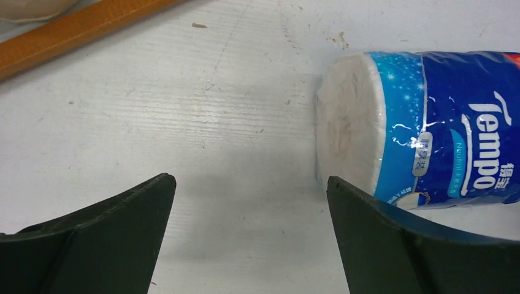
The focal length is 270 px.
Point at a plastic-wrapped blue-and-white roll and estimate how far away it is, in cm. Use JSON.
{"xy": [417, 110], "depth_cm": 13.6}
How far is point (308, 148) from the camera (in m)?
0.236
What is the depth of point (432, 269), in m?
0.058
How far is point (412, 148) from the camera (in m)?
0.138
